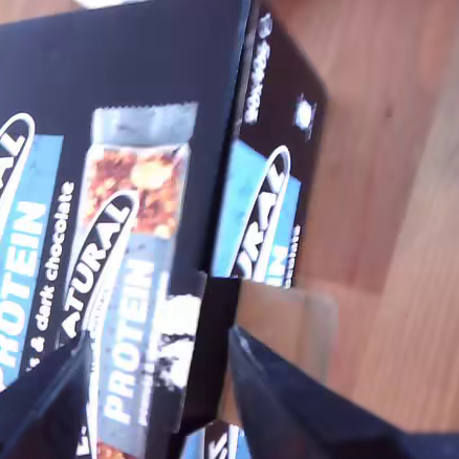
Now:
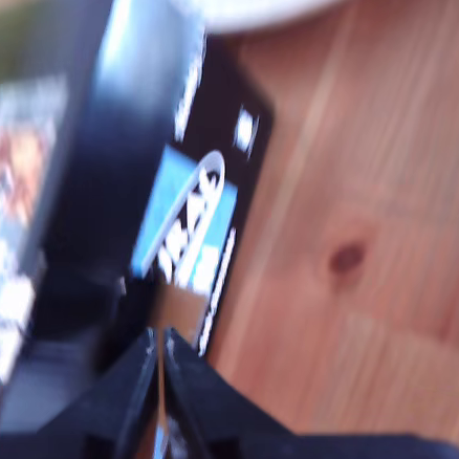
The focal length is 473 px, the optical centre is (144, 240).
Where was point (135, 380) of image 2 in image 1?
on the gripper
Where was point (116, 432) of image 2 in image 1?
on the gripper
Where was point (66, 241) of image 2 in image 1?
moved
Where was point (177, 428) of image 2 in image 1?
on the gripper
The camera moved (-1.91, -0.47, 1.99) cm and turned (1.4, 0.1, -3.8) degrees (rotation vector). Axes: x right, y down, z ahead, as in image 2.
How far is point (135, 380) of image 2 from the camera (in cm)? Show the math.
Same point in image 1: it moves with the camera, so can't triangulate
Depth ≈ 9.9 cm
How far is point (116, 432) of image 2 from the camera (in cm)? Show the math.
Same point in image 1: it moves with the camera, so can't triangulate
Depth ≈ 8.0 cm
